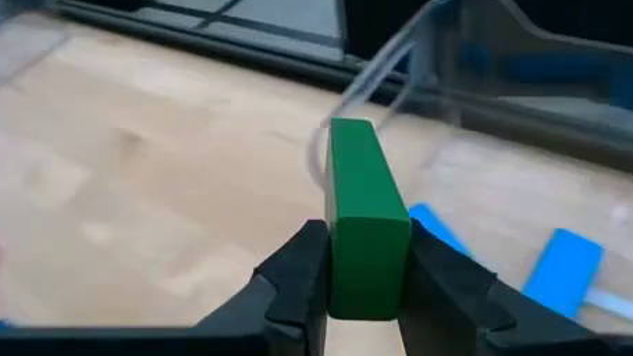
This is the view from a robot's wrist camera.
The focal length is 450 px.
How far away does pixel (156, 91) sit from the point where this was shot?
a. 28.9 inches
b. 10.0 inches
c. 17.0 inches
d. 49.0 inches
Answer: c. 17.0 inches
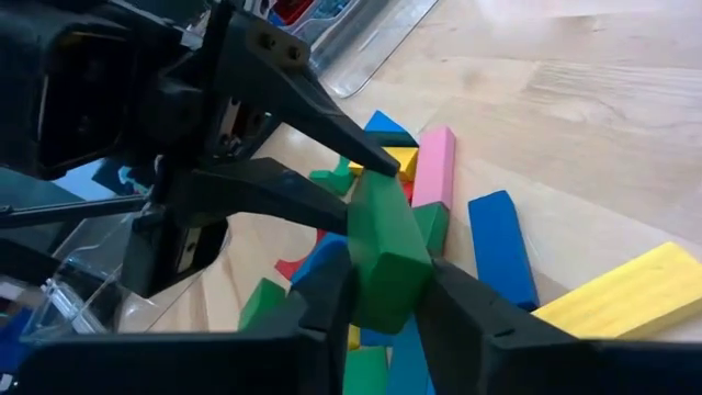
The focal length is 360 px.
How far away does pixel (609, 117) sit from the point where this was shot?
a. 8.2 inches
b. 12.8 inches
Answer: a. 8.2 inches
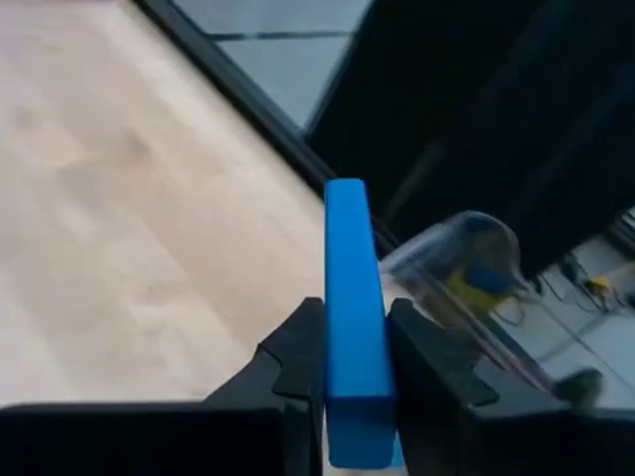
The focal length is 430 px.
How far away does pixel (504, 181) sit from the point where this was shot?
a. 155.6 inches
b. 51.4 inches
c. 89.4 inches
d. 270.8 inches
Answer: b. 51.4 inches
